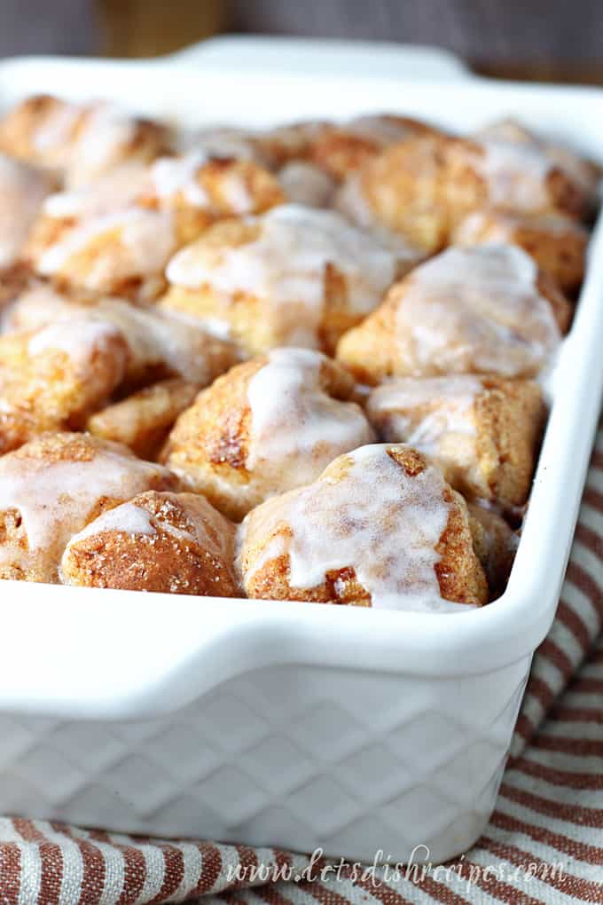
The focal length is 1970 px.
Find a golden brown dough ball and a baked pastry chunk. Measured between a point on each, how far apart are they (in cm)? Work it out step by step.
Golden brown dough ball: pixel (454, 185), depth ≈ 56.5 cm
Baked pastry chunk: pixel (141, 221), depth ≈ 53.5 cm
Difference in the image plane ≈ 8.8 cm
Depth difference = 56.5 − 53.5 = 3.0 cm
Straight-line distance = √(difference in the image plane² + depth difference²) = √(8.8² + 3.0²) = 9.3 cm
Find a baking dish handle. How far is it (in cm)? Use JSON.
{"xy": [324, 56], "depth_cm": 70.7}
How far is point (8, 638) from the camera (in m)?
0.40
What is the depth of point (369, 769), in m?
0.42
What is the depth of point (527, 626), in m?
0.40
